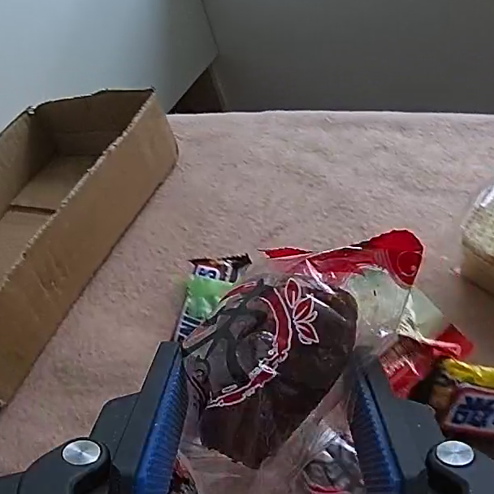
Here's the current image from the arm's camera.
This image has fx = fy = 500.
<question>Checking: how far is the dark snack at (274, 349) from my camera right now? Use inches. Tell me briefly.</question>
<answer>In camera coordinates, the dark snack at (274, 349) has a depth of 3.8 inches.</answer>
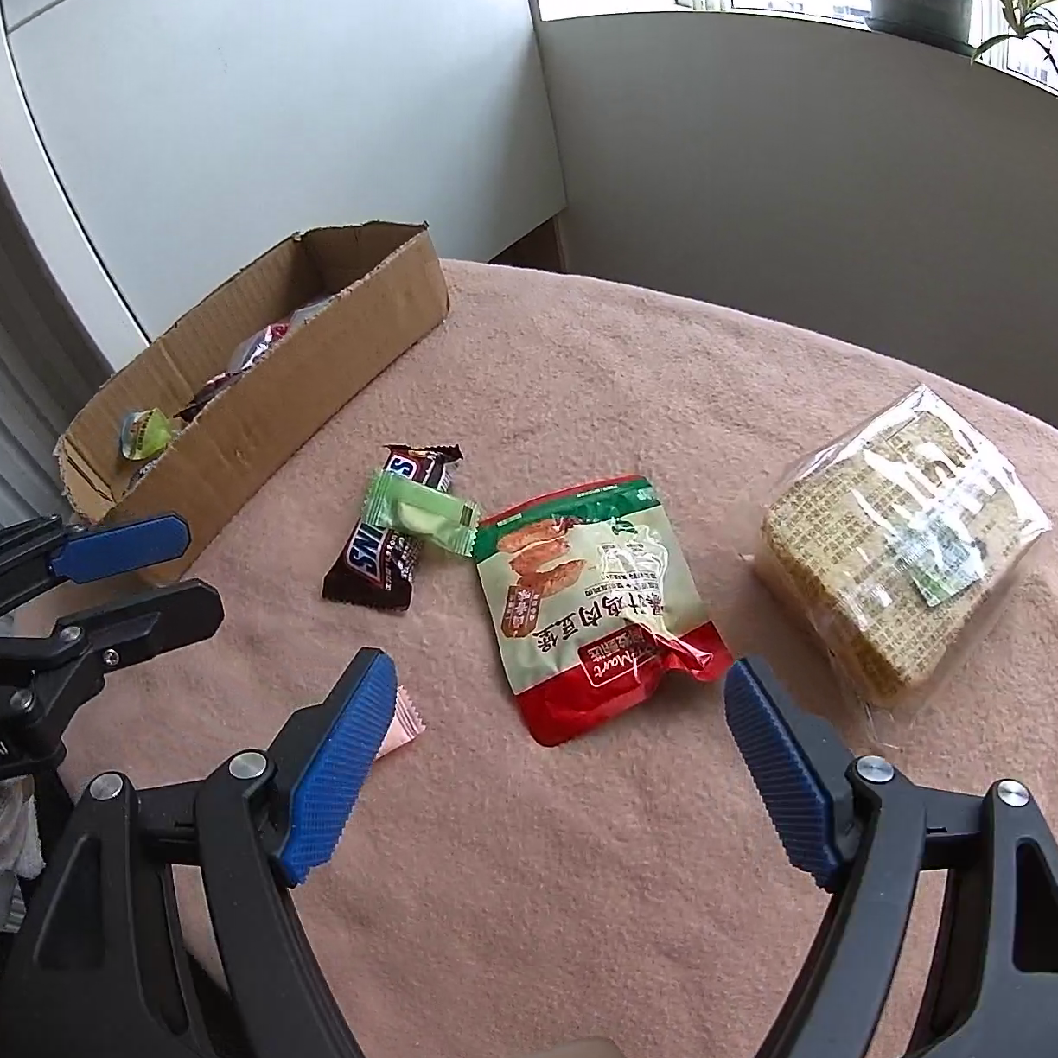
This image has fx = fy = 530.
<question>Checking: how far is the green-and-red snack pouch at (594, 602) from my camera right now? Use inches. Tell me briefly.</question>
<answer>In camera coordinates, the green-and-red snack pouch at (594, 602) has a depth of 6.8 inches.</answer>
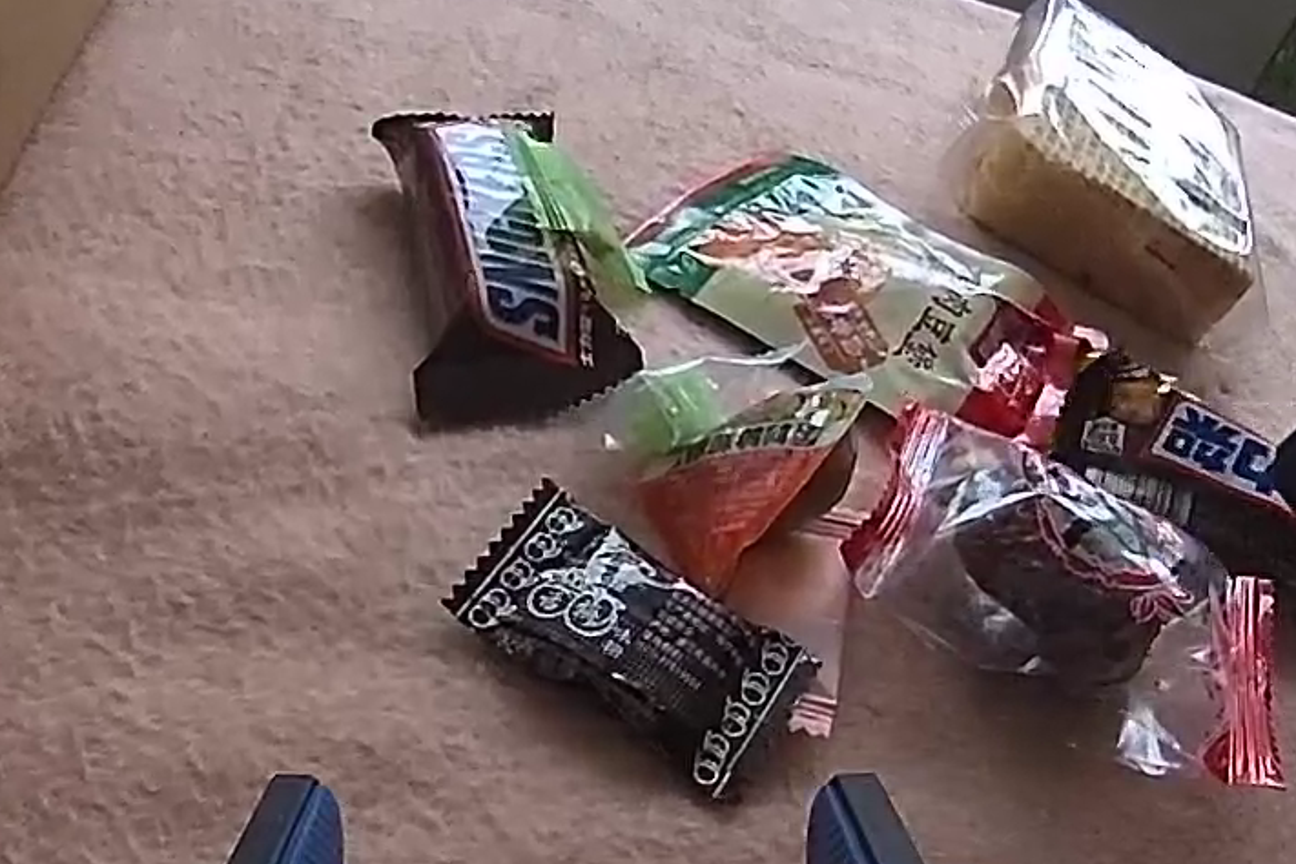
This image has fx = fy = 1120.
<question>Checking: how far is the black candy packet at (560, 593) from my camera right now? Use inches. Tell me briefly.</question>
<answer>In camera coordinates, the black candy packet at (560, 593) has a depth of 6.4 inches.</answer>
